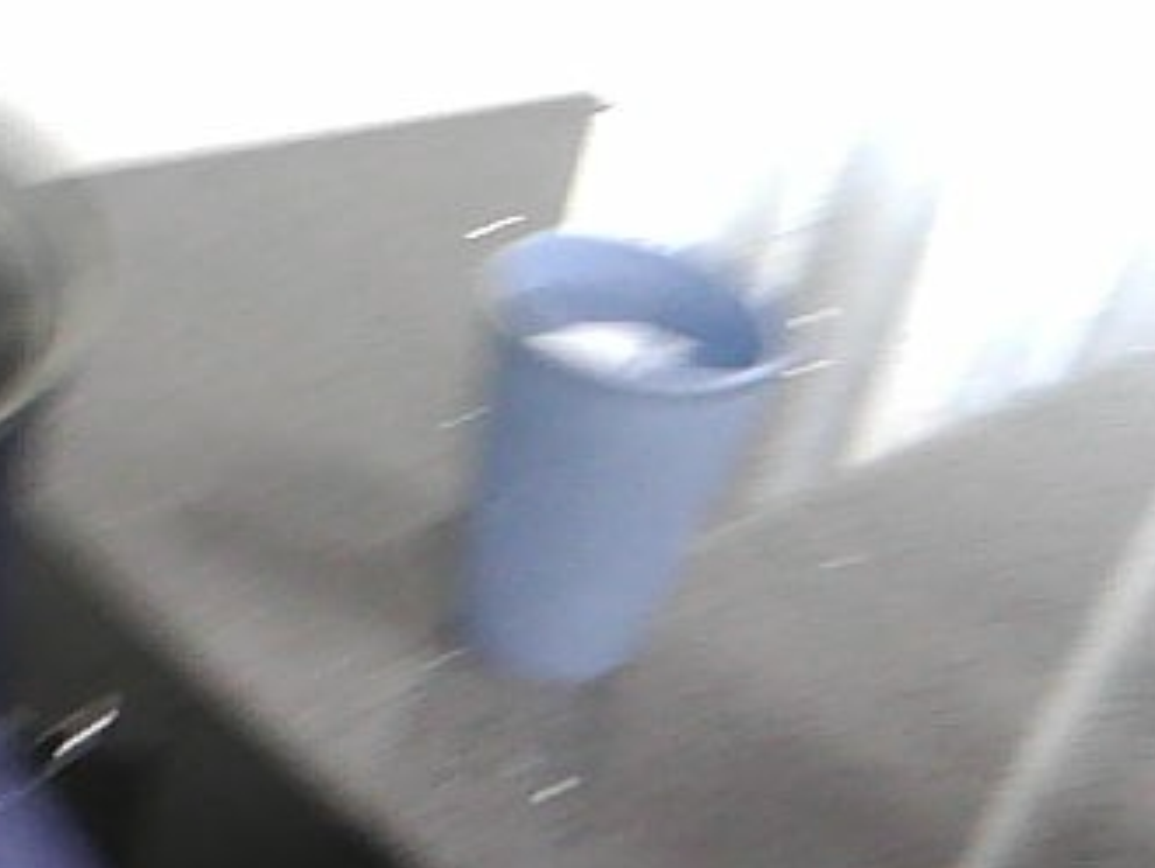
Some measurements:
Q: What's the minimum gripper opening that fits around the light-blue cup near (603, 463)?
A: Just about 2.6 in.
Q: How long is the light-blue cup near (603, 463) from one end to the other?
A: About 4.8 in, I think.
